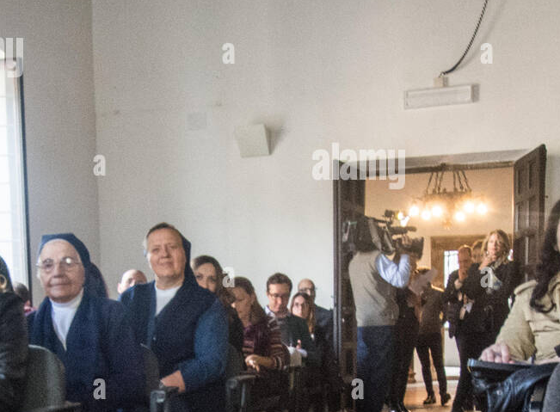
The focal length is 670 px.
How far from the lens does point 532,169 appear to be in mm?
5552

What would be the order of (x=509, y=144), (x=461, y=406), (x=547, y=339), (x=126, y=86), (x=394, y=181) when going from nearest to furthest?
(x=547, y=339) < (x=461, y=406) < (x=509, y=144) < (x=126, y=86) < (x=394, y=181)

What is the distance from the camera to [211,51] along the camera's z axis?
6.81 meters

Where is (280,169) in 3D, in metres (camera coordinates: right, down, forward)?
(0.02, -0.36, 6.53)

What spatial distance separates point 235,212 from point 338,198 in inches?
44.9

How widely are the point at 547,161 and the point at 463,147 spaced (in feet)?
2.47

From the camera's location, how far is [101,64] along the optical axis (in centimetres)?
711

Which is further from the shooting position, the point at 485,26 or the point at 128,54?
the point at 128,54

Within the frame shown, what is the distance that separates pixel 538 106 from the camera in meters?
5.77

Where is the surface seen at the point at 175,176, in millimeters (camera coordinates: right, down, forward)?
(-1023, -291, 6865)

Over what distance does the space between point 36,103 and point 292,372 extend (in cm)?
331

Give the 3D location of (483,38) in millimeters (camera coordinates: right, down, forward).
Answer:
(1860, -1531, 5959)

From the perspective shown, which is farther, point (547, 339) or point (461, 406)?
point (461, 406)

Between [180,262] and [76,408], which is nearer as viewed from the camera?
[76,408]

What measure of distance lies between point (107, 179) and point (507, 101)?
3.99m

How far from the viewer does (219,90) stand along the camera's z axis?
6.77 meters

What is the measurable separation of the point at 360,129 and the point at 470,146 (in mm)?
1040

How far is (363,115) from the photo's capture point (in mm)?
6287

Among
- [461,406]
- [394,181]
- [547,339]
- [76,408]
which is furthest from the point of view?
[394,181]

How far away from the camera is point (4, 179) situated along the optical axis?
5825 millimetres

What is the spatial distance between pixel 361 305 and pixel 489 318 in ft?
3.71

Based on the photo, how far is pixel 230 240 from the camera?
6660 mm

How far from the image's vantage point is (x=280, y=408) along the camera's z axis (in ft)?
13.6
